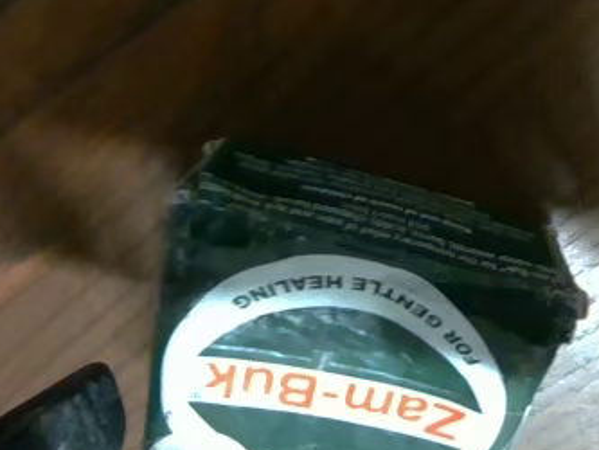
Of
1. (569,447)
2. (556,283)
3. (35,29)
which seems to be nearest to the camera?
(556,283)

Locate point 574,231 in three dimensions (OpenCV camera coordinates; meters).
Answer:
(0.051, 0.001, 0.102)

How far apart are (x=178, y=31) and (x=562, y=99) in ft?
0.213

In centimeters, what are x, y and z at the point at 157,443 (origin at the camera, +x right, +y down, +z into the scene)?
(-2.4, 3.7, 10.8)

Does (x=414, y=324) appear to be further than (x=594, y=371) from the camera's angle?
No

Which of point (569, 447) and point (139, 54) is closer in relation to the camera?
point (139, 54)

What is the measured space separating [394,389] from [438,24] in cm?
5.9

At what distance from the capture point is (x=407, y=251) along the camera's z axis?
8.3 centimetres

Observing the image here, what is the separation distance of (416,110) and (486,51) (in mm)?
15

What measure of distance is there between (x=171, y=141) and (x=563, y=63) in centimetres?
6.9

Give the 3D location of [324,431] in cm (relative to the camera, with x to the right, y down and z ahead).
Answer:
(0.5, 3.4, 10.0)

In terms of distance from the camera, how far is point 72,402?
9.1cm

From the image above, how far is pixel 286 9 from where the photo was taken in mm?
94

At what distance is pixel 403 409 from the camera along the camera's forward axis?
96mm

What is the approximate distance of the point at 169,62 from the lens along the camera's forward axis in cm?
10.2

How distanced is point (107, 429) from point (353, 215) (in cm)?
5.2

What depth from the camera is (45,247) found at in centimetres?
12.3

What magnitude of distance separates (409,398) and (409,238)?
0.027 metres

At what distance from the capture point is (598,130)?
0.305 ft

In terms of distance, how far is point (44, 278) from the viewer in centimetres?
12.7

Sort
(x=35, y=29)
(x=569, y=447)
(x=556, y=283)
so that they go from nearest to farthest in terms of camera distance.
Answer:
(x=556, y=283)
(x=35, y=29)
(x=569, y=447)

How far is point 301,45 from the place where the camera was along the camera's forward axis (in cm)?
9.6

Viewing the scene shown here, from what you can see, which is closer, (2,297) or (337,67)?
(337,67)
